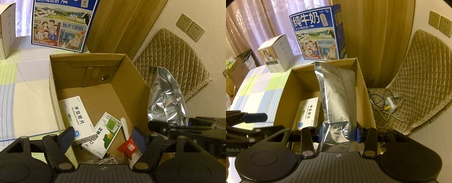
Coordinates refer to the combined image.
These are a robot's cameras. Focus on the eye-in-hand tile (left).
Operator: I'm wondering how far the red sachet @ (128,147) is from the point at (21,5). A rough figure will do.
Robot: approx 1392 millimeters
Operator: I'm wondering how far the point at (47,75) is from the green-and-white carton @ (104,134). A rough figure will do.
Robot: approx 254 millimeters
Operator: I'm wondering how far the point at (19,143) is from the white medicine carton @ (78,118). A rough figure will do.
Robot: approx 212 millimeters
